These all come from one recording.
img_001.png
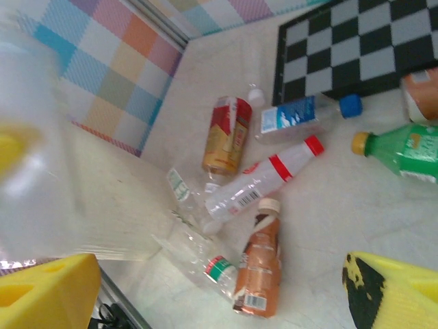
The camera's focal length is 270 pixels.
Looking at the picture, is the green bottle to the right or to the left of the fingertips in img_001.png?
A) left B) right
B) right
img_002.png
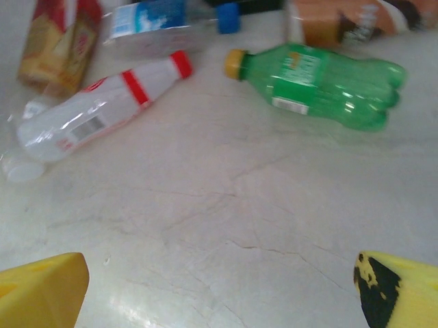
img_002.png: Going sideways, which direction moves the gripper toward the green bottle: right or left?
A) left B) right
B) right
